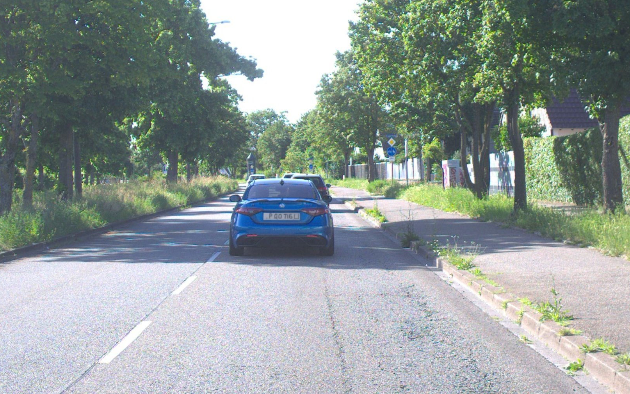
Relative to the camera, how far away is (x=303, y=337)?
12871mm

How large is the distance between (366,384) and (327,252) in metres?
12.9

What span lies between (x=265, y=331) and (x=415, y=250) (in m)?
14.1

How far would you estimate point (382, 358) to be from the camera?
11.5m

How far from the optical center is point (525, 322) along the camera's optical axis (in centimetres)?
1362

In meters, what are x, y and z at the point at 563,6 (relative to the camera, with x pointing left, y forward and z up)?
(-4.78, 25.69, 3.65)

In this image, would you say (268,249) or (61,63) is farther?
(61,63)

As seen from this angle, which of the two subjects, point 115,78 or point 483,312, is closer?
point 483,312

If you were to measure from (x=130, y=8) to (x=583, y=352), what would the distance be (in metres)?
23.4

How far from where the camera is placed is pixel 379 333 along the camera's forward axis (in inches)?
522

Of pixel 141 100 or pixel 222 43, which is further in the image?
pixel 222 43

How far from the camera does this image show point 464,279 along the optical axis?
63.2 feet

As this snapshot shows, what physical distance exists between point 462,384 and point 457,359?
4.58ft

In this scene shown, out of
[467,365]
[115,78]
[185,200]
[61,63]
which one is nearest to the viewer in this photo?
[467,365]

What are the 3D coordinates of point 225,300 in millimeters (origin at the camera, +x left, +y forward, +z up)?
(1120, 16701, -1275)

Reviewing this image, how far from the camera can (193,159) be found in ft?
255

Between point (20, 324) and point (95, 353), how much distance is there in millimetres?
2774

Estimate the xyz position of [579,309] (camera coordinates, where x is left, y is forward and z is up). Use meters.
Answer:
(-2.74, 13.82, -1.15)

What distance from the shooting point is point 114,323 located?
1428 centimetres

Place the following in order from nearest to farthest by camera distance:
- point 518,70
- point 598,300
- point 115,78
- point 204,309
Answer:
point 598,300
point 204,309
point 518,70
point 115,78

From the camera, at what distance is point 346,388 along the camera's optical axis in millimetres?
9738

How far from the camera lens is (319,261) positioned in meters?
24.2

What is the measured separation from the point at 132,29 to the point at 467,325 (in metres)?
21.3
